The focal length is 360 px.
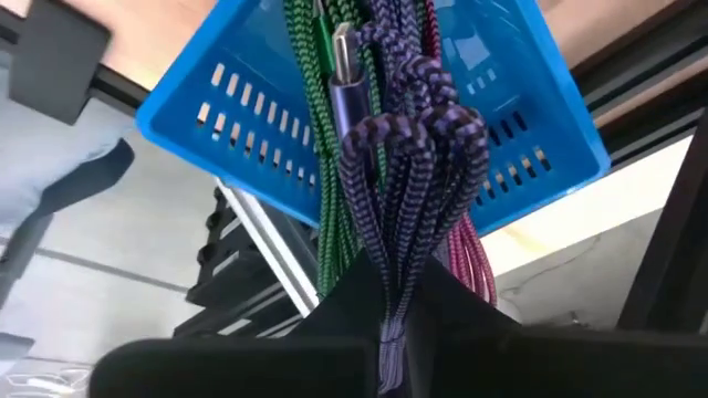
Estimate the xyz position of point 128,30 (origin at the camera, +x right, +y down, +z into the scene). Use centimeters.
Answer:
(-9.2, -7.1, 14.7)

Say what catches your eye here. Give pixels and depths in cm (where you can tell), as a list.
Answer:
- metal plug (345, 61): 8.5 cm
- purple braided USB cable (409, 144)

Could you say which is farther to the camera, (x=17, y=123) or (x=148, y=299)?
(x=148, y=299)

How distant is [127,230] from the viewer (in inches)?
65.52

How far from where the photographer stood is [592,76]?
0.552 feet

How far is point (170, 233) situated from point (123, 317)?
3.847 ft

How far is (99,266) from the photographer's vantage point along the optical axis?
1910 mm

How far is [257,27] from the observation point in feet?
0.480

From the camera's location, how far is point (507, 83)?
175mm

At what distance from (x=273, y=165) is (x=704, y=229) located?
163 millimetres

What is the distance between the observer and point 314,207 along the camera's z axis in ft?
0.565

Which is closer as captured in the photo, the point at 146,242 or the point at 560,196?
the point at 560,196

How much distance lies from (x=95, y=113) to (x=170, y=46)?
0.058m

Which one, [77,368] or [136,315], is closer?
[136,315]

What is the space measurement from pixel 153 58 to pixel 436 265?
150mm

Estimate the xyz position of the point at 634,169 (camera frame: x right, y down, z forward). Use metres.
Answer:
(0.194, -0.022, 0.242)

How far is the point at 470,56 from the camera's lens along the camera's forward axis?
167mm

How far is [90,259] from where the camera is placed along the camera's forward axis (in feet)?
6.014
